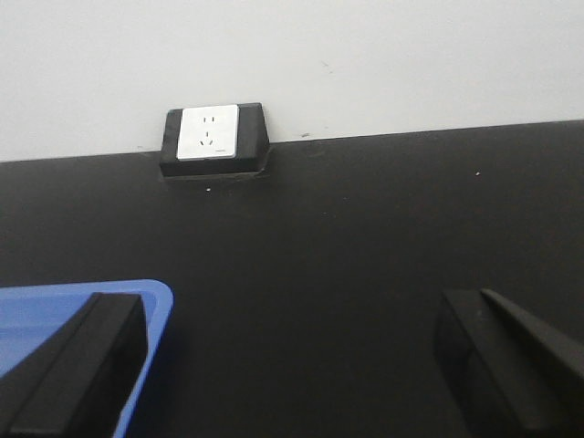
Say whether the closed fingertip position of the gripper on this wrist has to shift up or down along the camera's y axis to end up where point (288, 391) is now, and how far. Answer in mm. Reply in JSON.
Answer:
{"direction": "down", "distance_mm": 112}

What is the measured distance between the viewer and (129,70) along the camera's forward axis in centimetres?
67.3

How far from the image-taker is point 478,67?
0.609m

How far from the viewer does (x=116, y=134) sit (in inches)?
29.00

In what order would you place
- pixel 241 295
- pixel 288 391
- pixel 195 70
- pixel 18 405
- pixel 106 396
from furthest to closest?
pixel 195 70
pixel 241 295
pixel 288 391
pixel 106 396
pixel 18 405

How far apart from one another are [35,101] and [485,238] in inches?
27.05

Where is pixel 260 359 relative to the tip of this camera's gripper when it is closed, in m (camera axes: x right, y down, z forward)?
(-0.025, 0.098, 0.251)

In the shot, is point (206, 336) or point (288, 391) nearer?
point (288, 391)

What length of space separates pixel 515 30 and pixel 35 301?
2.067 ft

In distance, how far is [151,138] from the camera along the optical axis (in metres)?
0.732

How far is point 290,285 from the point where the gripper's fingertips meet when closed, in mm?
321

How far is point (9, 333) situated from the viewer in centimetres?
42.8

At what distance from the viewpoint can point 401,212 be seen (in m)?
0.509

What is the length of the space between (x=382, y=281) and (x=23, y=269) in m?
0.404

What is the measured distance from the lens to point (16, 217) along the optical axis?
0.621 meters

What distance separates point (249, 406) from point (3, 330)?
263 mm

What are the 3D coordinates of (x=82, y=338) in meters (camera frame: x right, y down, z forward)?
(-0.041, 0.026, 0.089)

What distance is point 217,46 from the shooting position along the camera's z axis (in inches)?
25.07

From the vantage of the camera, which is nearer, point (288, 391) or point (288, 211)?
point (288, 391)

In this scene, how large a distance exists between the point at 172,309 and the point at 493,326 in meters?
0.374

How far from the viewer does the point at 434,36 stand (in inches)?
23.39

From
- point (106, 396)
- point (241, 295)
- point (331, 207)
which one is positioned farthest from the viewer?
point (331, 207)

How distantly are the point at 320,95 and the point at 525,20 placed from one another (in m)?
0.275

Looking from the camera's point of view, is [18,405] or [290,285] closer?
[18,405]

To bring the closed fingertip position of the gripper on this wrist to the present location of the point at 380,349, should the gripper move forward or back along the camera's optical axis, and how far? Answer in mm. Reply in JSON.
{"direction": "forward", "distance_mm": 242}

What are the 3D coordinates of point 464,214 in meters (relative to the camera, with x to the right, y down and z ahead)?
(0.187, 0.012, 0.490)

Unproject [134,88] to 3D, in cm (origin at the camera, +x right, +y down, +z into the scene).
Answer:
(-23.8, -17.6, 68.8)
